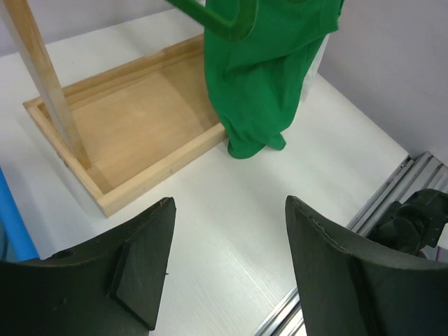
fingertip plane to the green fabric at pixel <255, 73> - 38.5 centimeters
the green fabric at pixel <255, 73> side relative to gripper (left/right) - right
